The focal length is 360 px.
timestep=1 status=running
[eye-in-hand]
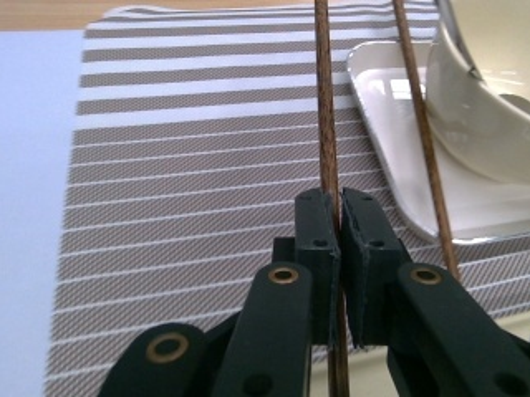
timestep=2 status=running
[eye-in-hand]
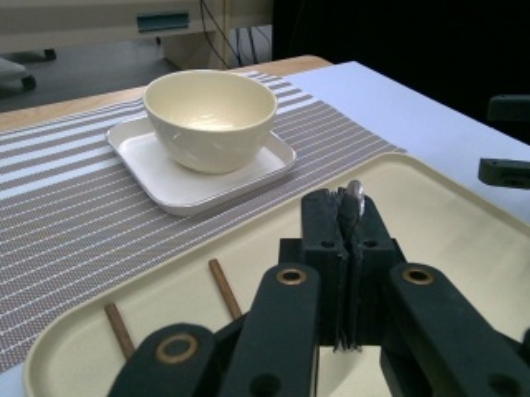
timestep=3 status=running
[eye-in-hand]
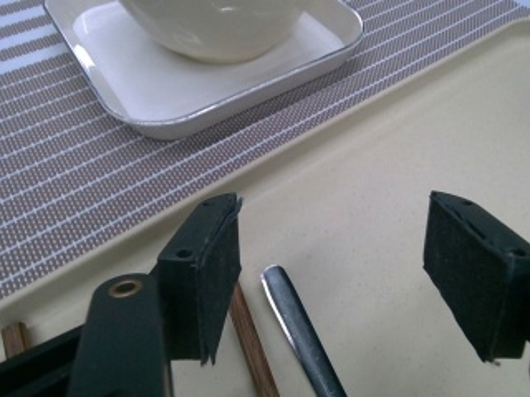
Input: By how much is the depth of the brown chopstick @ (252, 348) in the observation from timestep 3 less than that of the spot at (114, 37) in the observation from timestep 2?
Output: 1.245 meters
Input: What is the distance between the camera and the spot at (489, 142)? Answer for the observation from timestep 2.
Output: 0.461 meters
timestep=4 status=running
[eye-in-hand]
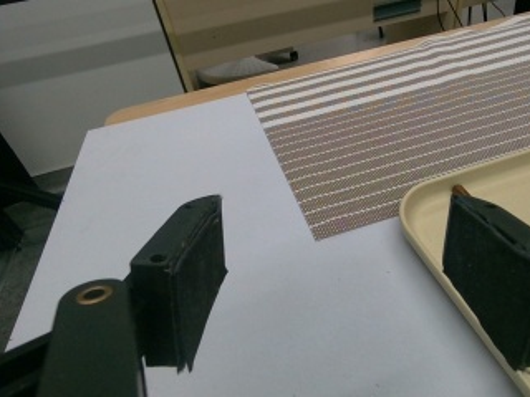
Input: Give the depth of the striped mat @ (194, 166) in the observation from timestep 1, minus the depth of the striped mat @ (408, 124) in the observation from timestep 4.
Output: -0.098 meters
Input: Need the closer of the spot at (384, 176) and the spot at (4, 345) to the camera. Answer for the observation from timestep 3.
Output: the spot at (4, 345)
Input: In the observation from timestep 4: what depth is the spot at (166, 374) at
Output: 0.173 meters
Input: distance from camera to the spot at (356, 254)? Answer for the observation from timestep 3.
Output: 0.143 meters
